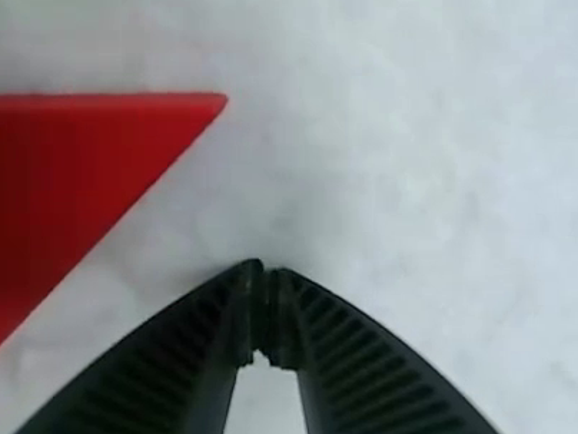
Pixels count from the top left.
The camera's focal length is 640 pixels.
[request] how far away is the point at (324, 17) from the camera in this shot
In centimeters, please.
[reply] 9.5 cm, roughly.
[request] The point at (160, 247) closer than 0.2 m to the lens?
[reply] yes
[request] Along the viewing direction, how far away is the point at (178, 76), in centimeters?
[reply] I'd estimate 10.1 cm.
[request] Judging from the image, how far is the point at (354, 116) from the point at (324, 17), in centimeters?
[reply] That's roughly 1.6 cm.
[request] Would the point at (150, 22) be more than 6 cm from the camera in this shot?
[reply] yes
